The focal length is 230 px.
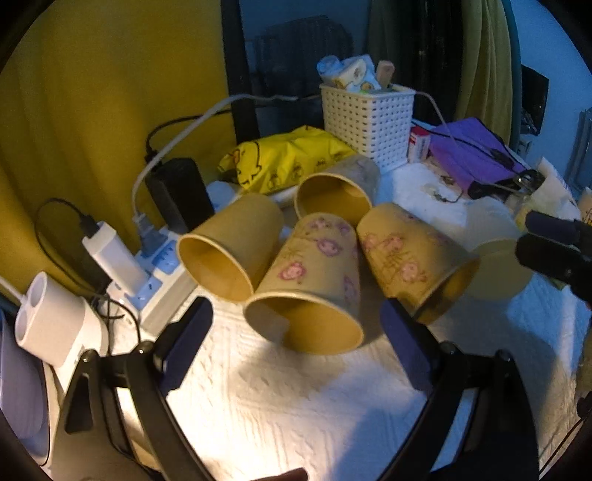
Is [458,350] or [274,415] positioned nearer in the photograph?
[458,350]

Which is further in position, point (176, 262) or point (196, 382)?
point (176, 262)

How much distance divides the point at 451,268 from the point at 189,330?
13.4 cm

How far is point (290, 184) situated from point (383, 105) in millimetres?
145

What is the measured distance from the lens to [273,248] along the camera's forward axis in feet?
0.61

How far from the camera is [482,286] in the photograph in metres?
0.14

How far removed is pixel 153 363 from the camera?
63 mm

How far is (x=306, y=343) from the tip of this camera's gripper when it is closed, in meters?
0.04

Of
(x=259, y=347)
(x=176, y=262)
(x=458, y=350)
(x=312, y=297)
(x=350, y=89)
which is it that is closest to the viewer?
(x=458, y=350)

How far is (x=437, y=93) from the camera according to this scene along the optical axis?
0.62 metres

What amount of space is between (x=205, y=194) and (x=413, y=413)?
0.24 meters

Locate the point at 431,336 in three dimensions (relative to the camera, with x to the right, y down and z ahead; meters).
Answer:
(0.056, 0.039, 0.075)

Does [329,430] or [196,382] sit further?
[196,382]

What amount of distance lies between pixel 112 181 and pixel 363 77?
11.31 inches

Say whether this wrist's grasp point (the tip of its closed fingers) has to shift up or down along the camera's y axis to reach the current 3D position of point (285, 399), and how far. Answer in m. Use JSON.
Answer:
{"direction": "down", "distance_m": 0.072}

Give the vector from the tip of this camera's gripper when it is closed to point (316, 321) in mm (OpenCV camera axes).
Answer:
(16, 26, 32)

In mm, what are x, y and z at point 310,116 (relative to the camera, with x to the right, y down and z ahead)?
(22, -185, 302)

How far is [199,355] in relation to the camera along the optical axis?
0.491 ft

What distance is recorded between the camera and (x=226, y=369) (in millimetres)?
142

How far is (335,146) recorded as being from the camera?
235mm

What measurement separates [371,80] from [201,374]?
34.6cm

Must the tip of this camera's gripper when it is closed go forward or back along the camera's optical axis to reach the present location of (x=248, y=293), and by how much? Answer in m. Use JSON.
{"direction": "forward", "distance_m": 0.047}

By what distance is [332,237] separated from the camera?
5.61 inches

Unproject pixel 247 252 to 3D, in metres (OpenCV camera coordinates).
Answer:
(-0.032, 0.008, 0.150)

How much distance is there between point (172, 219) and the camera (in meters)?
0.19

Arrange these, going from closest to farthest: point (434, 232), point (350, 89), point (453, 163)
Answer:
point (434, 232), point (350, 89), point (453, 163)

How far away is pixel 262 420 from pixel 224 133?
264 mm
